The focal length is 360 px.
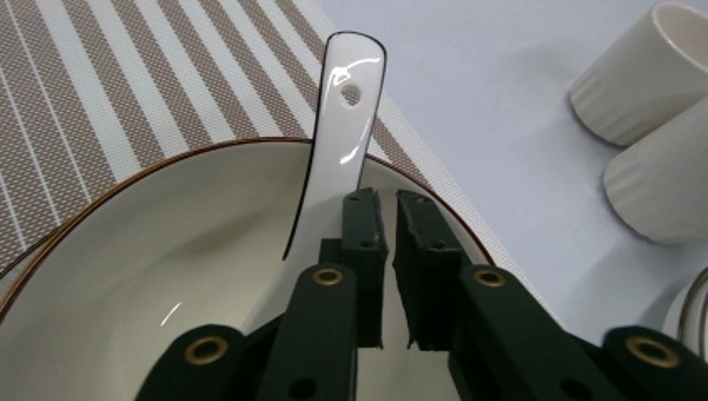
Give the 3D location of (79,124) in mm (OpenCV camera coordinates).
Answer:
(-127, -35, 166)

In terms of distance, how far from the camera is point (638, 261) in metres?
0.208

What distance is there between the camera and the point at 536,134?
0.237 metres

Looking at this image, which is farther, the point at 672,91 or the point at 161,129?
the point at 672,91

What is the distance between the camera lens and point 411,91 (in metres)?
0.228

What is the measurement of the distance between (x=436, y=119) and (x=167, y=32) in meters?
0.163

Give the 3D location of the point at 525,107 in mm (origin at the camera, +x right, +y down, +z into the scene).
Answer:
(117, -63, 247)

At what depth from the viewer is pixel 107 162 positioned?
0.161 metres

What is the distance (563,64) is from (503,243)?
0.179m

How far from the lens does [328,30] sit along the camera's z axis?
0.768 ft

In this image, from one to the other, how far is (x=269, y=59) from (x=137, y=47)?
6.9 cm

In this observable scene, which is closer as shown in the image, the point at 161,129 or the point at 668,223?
the point at 161,129

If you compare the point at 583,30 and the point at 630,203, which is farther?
the point at 583,30

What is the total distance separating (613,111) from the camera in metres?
0.228

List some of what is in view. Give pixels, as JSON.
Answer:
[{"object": "cream bowl", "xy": [166, 251]}, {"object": "white spoon", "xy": [346, 109]}]

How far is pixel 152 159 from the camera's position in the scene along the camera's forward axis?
166mm

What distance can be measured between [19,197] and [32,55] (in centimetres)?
7.9

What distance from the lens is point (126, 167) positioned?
16.2 centimetres
